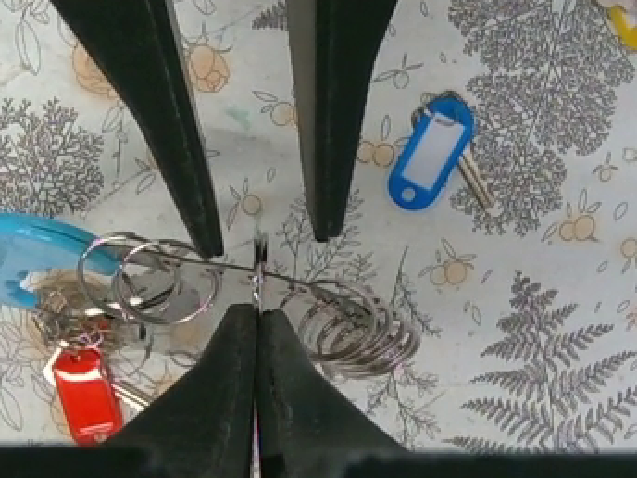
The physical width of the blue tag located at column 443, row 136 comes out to 0.023m.
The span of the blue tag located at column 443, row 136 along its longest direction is 0.048m.
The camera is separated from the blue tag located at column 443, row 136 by 0.299m.
